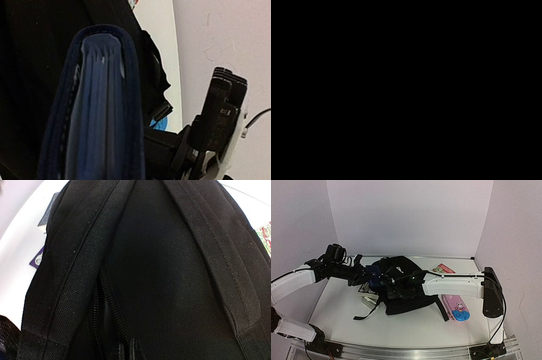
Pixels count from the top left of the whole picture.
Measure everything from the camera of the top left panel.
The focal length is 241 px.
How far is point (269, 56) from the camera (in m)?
0.639
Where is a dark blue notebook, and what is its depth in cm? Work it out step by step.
Pixel: (98, 153)
Opposite edges: (40, 152), (143, 146)
Apparent size = √((143 - 40)² + (152 - 146)²) = 103 px
Actual size ≈ 2.6 cm
Depth = focal length × actual size / apparent size = 241 × 2.6 / 103 = 6.1 cm
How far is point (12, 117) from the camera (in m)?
0.185
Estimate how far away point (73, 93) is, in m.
0.065
